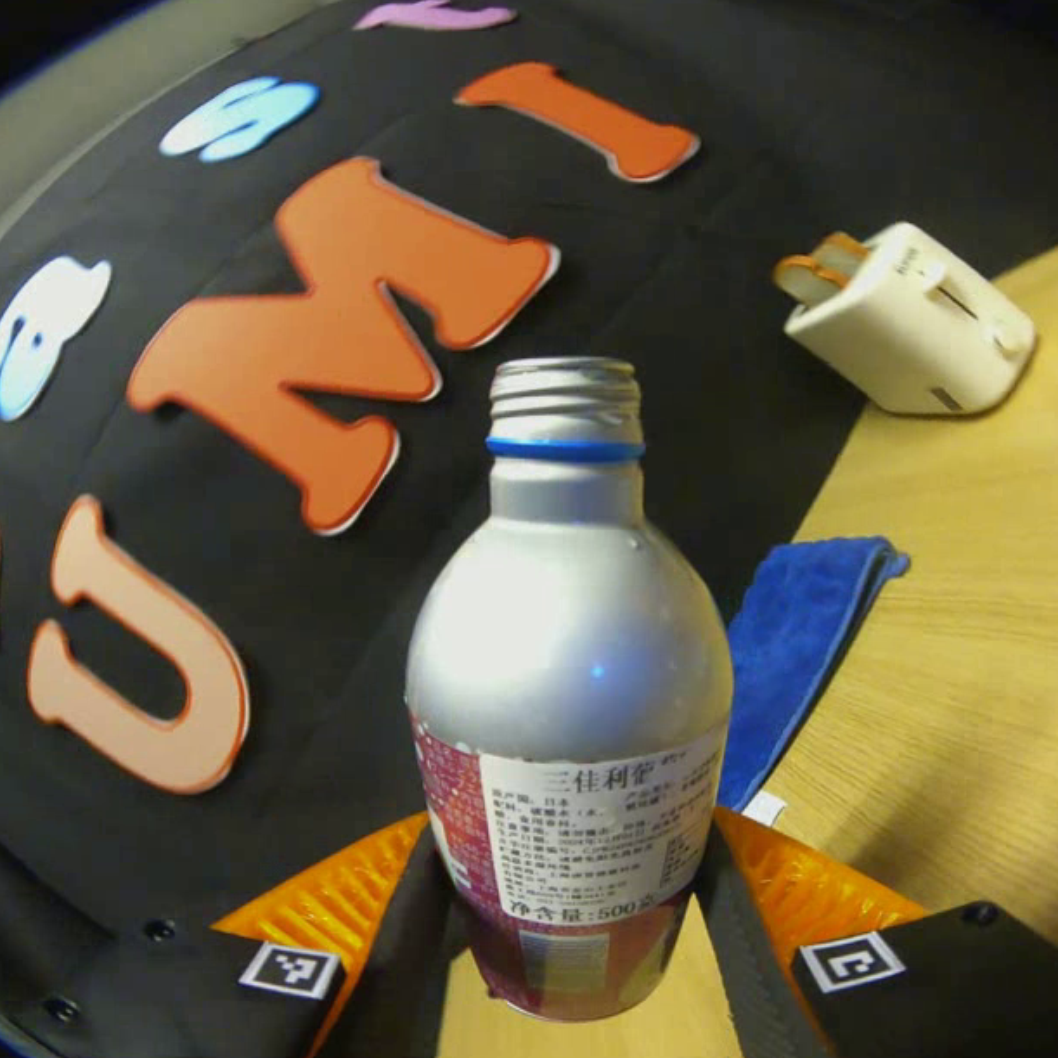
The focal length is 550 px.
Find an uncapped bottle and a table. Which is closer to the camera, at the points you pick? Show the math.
Uncapped bottle: pixel (567, 677), depth: about 8.1 cm
Table: pixel (1013, 762), depth: about 18.0 cm
Compare the depths: 8.1 < 18.0
Closer: uncapped bottle
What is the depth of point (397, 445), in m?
0.459
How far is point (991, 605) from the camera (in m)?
0.258
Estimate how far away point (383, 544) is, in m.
0.468
